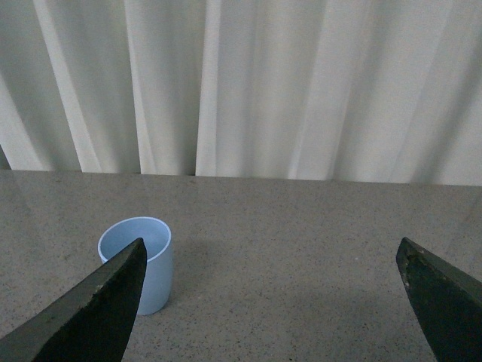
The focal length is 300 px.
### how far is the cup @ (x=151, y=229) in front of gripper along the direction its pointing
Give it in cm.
21.9 centimetres.

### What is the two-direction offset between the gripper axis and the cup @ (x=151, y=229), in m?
Left by 0.119 metres; down by 0.165 metres.

